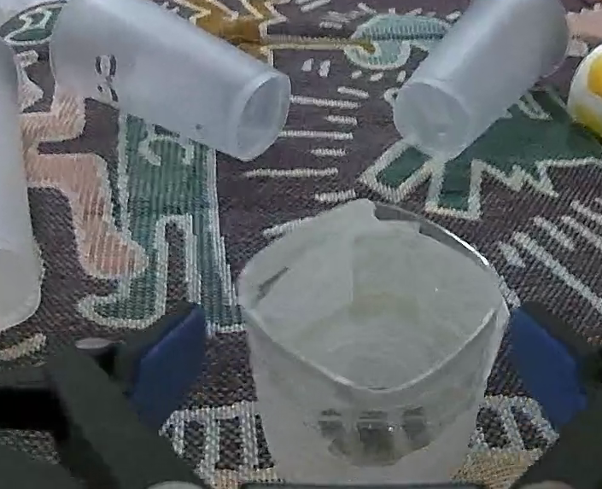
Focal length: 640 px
Which is farther from the spot the photo was taken from, the point at 523,2 or the point at 161,343?
1. the point at 161,343
2. the point at 523,2
2
Estimate depth: the point at 96,164.
1. 365 millimetres
2. 170 millimetres
1
Of the point at 341,100 and the point at 183,88, which lies nearer to the camera?
1. the point at 183,88
2. the point at 341,100
1
Give me the depth of the point at 520,47.
1. 1327 millimetres
2. 390 millimetres
3. 211 millimetres
4. 719 millimetres
2
Depth estimate for the point at 96,136, please.
1. 391 millimetres
2. 630 millimetres
1
Judging from the image, how far is the point at 96,136 from the point at 523,2?
1. 303 millimetres
2. 1067 millimetres
3. 162 millimetres
4. 569 millimetres
1
How far apart, point to point, are the point at 161,343 and the point at 341,100?
1. 607 millimetres
2. 1097 millimetres
3. 1984 millimetres
4. 335 millimetres
4
